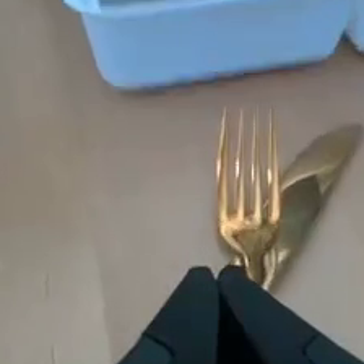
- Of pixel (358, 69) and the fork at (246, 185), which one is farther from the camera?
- That would be pixel (358, 69).
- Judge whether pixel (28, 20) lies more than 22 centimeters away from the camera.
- Yes.
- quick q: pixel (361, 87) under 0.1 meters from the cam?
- No.
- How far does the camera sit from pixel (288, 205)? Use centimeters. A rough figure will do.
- Looks like 20 centimeters.
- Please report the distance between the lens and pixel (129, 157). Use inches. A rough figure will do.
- 9 inches, roughly.
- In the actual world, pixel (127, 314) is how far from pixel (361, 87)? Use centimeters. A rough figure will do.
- That's roughly 15 centimeters.
